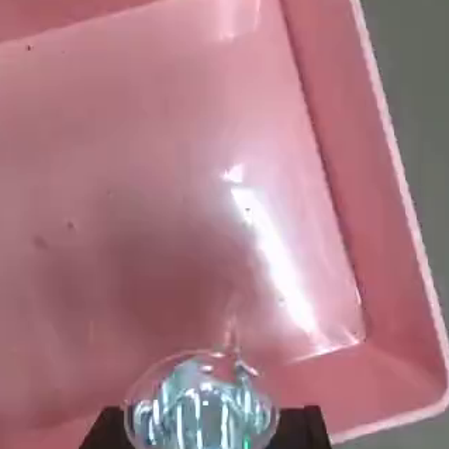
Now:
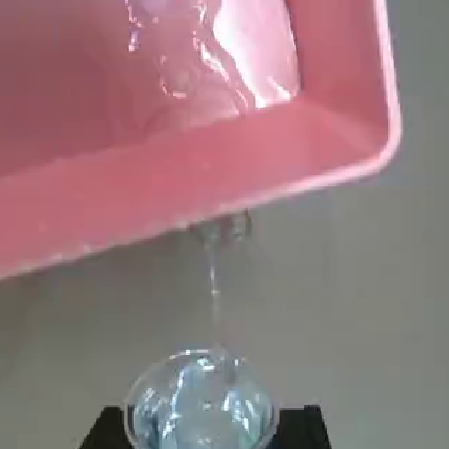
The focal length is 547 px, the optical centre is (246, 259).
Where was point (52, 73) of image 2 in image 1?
[160, 323]
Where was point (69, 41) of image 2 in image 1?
[176, 299]
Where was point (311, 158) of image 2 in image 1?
[381, 400]
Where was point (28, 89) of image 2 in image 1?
[140, 336]
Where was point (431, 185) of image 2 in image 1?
out of view
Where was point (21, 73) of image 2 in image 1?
[136, 324]
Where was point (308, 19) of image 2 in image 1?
[371, 281]
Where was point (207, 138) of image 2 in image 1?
[287, 378]
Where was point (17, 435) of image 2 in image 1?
out of view
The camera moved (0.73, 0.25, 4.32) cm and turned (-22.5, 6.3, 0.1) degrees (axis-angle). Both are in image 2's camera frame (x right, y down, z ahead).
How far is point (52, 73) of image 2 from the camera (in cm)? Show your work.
In image 1: (160, 323)
Lens distortion: small
Without the rotation = (160, 323) rotated by (22.5, -6.3, -0.1) degrees = (92, 103)
Parallax in x = 92 − 52 = 40 px
Pixels from centre = 92 − 246 = -154 px
Depth = (focal length × move right − pixels from centre × move ahead) ÷ parallax = (547 × 0.73 − (-154) × 4.32) ÷ 40 = (399.31 − (-665.28)) ÷ 40 = 1064.59 ÷ 40 = 26.6 cm
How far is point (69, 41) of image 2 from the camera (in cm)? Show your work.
In image 1: (176, 299)
Lens distortion: small
Without the rotation = (176, 299) rotated by (22.5, -6.3, -0.1) degrees = (108, 76)
Parallax in x = 108 − 69 = 39 px
Pixels from centre = 108 − 246 = -138 px
Depth = (focal length × move right − pixels from centre × move ahead) ÷ parallax = (547 × 0.73 − (-138) × 4.32) ÷ 39 = (399.31 − (-596.16)) ÷ 39 = 995.47 ÷ 39 = 25.5 cm
